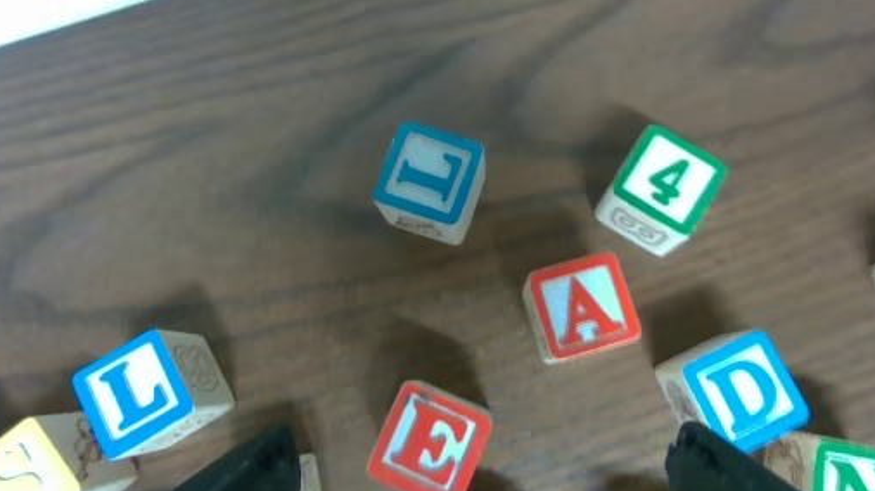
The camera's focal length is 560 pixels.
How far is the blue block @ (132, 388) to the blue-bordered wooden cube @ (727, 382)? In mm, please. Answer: approx. 184 millimeters
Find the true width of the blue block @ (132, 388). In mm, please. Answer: approx. 30 millimeters
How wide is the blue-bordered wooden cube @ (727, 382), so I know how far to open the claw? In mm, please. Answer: approx. 37 millimeters
